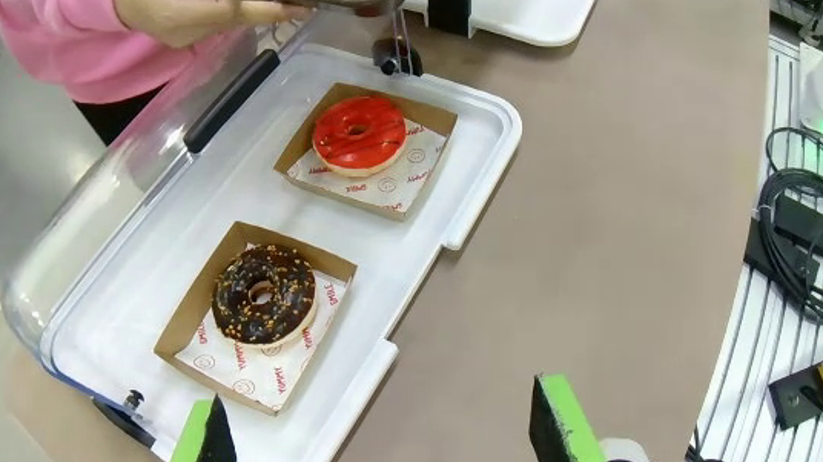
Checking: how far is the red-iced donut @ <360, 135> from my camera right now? Somewhere near 0.531 meters.
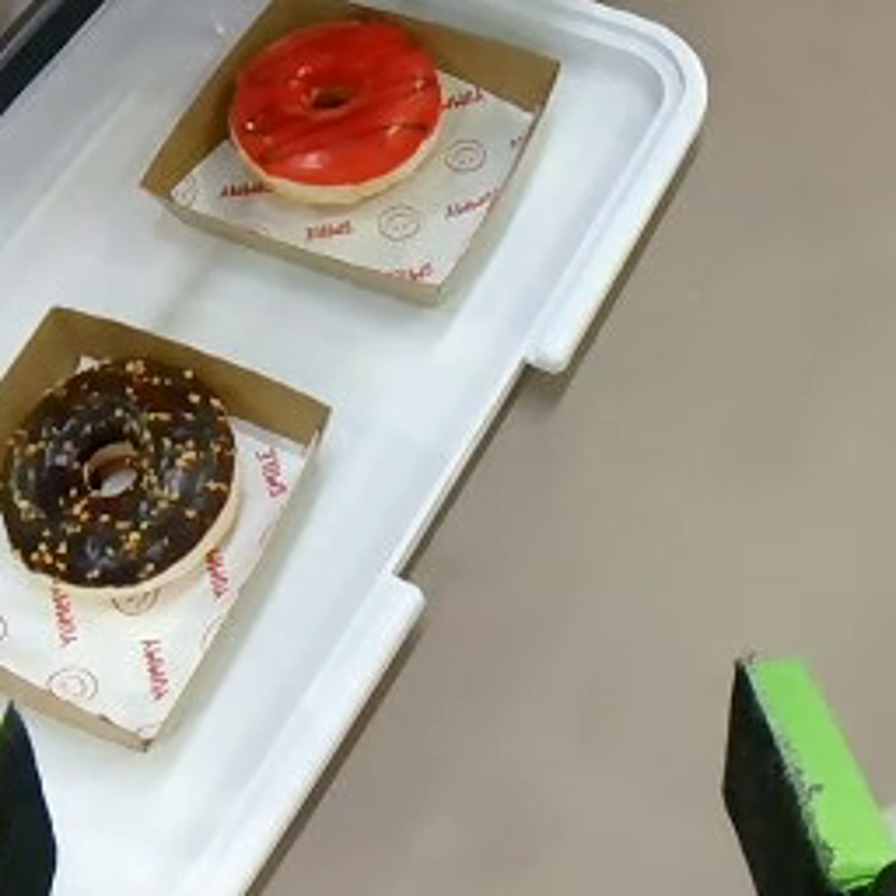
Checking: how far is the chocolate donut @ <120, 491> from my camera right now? Somewhere near 0.456 meters.
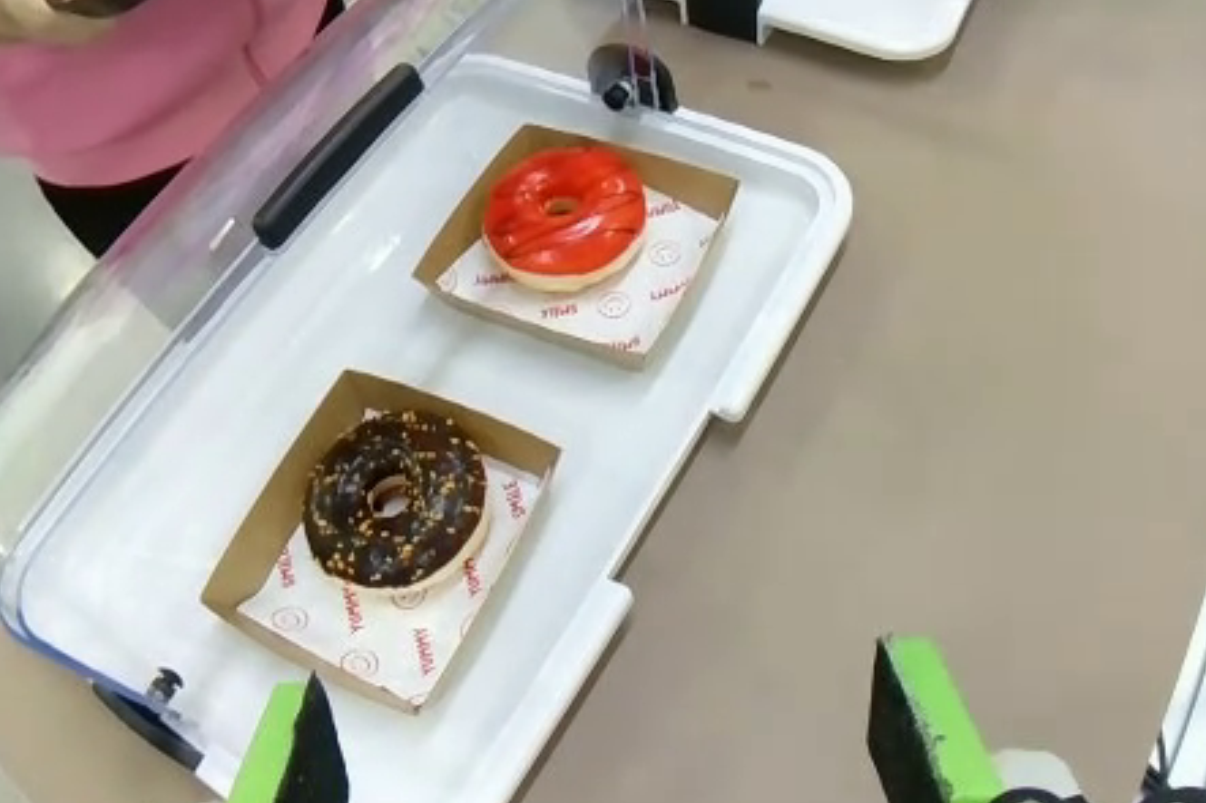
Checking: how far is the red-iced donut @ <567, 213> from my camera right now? Somewhere near 0.537 meters.
